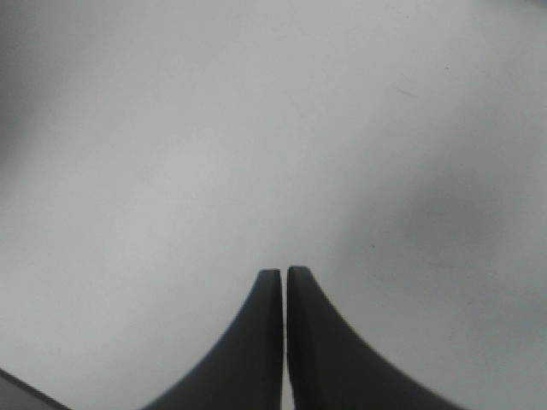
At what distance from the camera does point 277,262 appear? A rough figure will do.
About 23 cm.
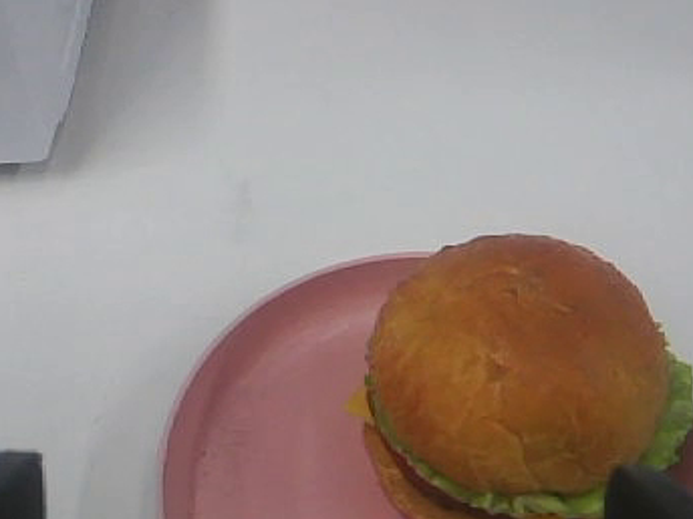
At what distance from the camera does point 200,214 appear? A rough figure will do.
About 50 cm.
